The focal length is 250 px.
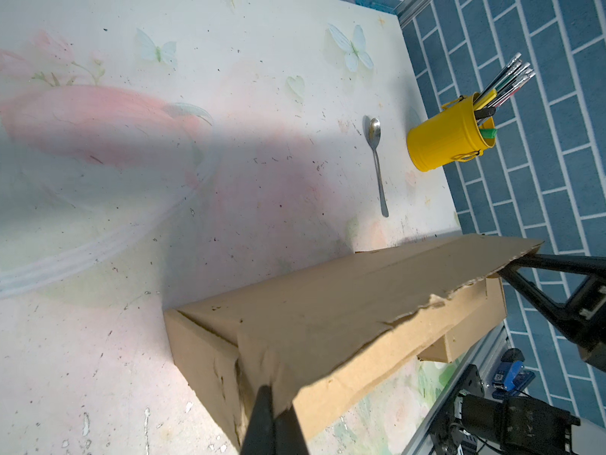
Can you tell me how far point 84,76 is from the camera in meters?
0.227

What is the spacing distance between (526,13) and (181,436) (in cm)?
85.7

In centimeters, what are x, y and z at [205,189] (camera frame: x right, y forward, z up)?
(-11.2, 28.0, 3.9)

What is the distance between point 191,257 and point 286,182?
0.163 metres

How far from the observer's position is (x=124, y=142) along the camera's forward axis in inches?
9.35

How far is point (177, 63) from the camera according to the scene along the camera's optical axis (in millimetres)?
289

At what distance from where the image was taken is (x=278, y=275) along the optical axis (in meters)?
0.318

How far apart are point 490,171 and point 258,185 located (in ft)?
1.985

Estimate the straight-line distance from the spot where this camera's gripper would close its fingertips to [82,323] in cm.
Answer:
20.0

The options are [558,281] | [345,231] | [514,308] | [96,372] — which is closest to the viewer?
[96,372]

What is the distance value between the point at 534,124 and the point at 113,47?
0.747m

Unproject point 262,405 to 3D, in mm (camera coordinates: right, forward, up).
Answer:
(-13, 76, -53)

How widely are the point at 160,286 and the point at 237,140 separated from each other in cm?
18.6

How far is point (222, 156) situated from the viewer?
0.301 meters

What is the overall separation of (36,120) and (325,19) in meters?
0.461

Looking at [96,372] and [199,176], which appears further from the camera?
[199,176]

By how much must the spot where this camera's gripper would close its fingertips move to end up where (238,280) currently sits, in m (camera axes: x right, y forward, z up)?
(-0.063, 0.194, 0.000)

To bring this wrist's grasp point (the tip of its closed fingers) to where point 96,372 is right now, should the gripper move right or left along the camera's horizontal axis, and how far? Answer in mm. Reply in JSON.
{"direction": "left", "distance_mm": 162}

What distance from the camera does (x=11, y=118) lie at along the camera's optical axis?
187mm

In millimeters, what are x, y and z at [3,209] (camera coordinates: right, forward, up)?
(-234, 172, 15)

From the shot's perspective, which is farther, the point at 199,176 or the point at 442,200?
the point at 442,200

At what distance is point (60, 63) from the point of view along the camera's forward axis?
0.217 metres

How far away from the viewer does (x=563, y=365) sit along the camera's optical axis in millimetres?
659

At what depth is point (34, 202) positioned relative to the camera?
185 millimetres

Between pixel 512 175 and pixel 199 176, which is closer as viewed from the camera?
pixel 199 176

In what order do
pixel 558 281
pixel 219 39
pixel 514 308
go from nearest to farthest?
pixel 219 39 → pixel 558 281 → pixel 514 308

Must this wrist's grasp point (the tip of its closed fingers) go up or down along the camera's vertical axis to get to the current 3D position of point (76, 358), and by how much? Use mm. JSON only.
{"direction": "down", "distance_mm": 42}
